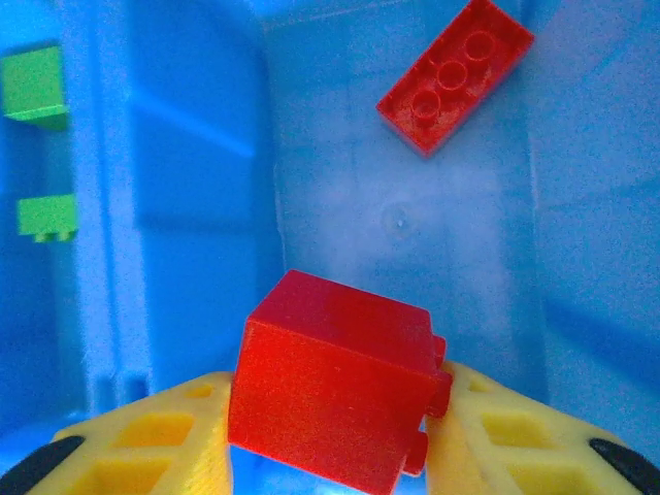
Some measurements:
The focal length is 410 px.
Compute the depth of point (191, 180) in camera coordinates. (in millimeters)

133 mm

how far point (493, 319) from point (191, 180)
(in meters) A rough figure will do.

0.15 m

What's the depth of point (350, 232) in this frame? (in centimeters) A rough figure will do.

20 cm

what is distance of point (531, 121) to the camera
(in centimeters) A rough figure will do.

18 cm

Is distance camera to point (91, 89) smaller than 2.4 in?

Nope

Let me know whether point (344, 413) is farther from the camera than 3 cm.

Yep

